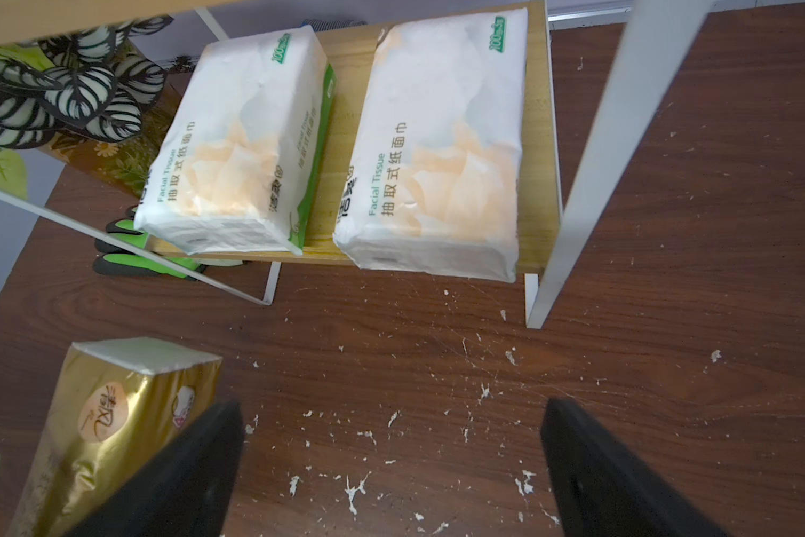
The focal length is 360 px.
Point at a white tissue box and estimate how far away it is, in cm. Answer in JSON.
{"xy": [430, 193], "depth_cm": 17.2}
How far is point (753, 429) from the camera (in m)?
0.269
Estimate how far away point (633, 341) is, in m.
0.313
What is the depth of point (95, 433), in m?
0.214
